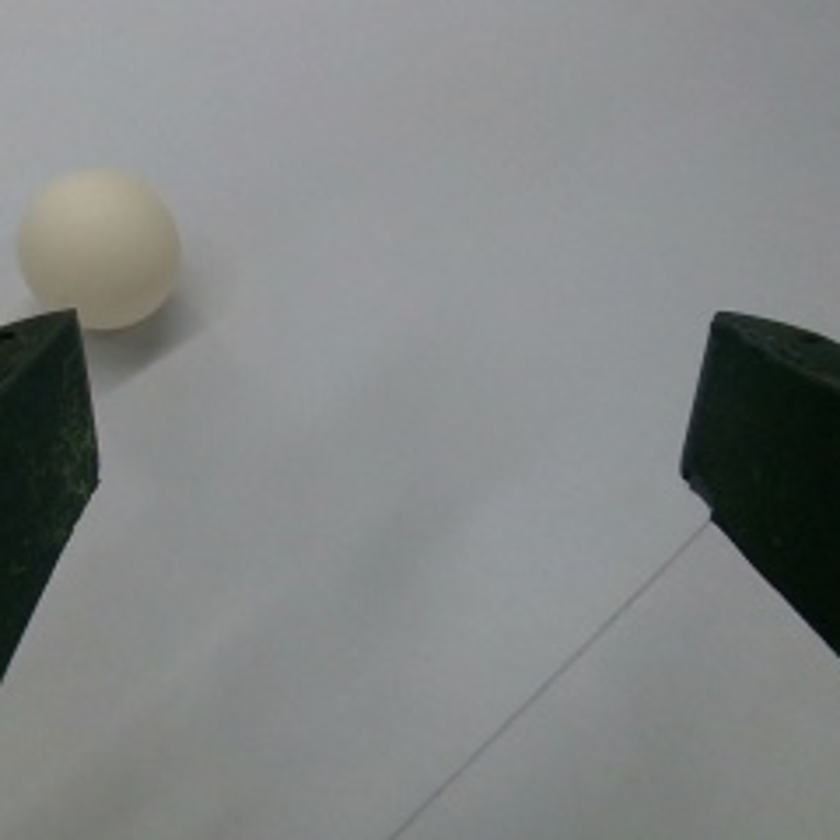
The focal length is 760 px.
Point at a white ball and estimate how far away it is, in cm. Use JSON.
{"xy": [99, 236], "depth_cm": 17.8}
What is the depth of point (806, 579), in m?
0.083
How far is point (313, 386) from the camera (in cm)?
20.0
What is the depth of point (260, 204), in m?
0.230
